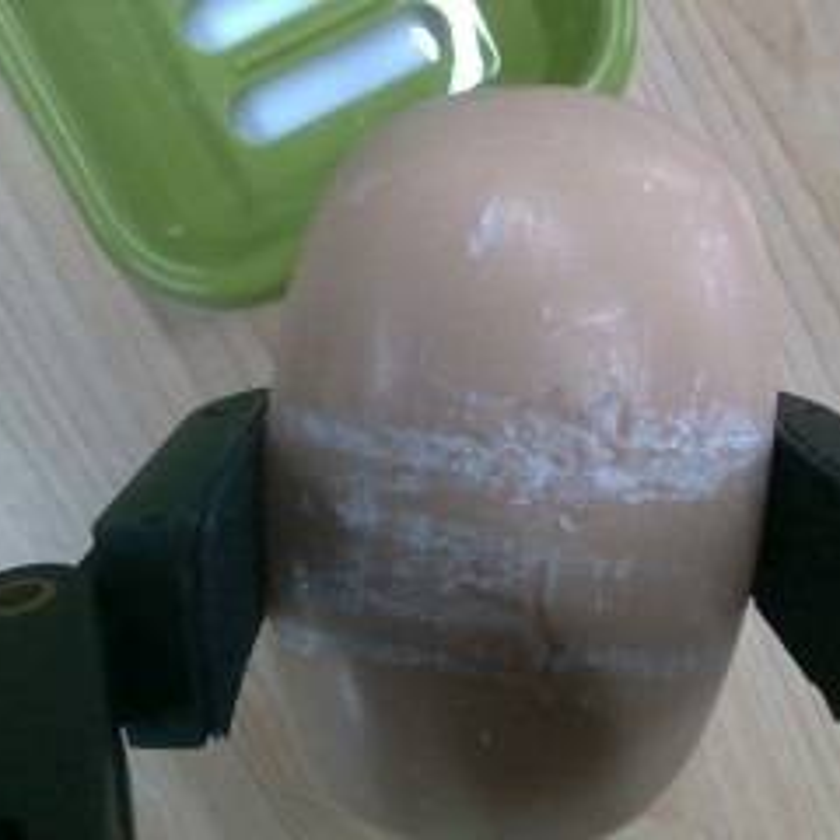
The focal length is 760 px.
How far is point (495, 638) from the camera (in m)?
0.069
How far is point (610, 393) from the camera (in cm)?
6.5
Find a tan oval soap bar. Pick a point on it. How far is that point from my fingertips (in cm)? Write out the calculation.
Where the fingertips would meet: at (520, 463), depth ~ 11.2 cm
Tan oval soap bar: at (526, 393), depth ~ 6.4 cm
Forward = object depth - fingertip depth = 6.4 - 11.2 = -4.8 cm
Right of the fingertips ~ -0.3 cm
Down from the fingertips ~ -0.9 cm
Total distance = sqrt(forward**2 + right**2 + down**2) = sqrt((-4.8)**2 + (-0.3)**2 + (-0.9)**2) = 4.9 cm
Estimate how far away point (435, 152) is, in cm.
6.8
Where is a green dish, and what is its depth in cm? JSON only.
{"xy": [190, 183], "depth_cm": 11.6}
